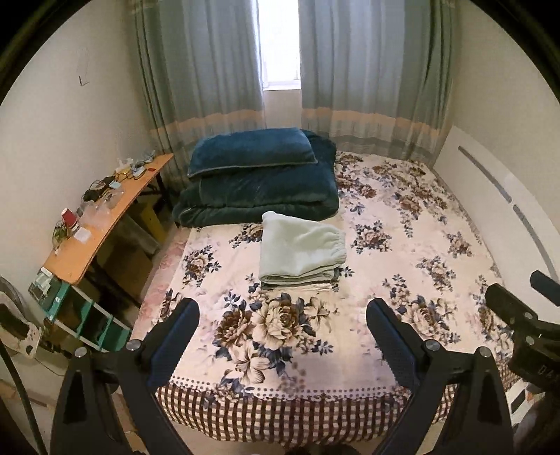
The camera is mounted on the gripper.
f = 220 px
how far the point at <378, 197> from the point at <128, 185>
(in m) 1.575 meters
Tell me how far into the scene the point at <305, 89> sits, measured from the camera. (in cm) 139.5 centimeters
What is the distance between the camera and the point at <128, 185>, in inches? 43.3 inches
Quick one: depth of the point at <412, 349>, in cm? 7.4 centimeters
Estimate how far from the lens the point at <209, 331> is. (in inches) 24.9 inches
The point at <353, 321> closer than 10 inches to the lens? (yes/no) no
